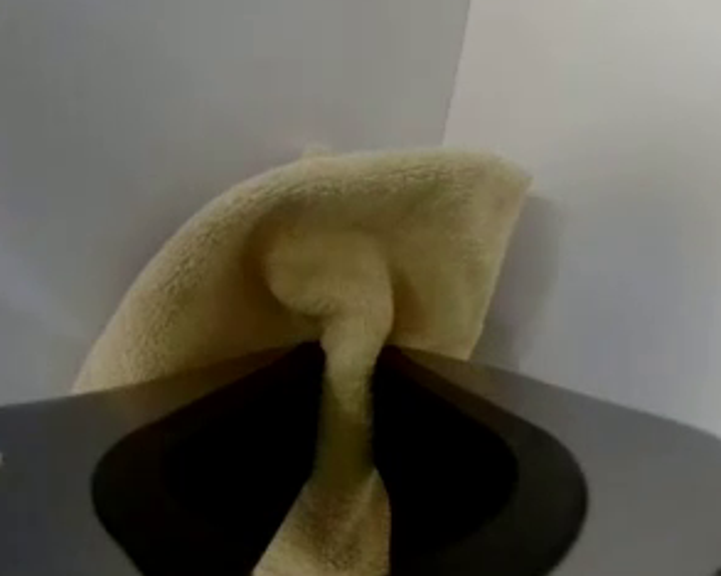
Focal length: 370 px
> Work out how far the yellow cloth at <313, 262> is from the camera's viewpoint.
The yellow cloth at <313, 262> lies at roughly 4.0 inches from the camera.
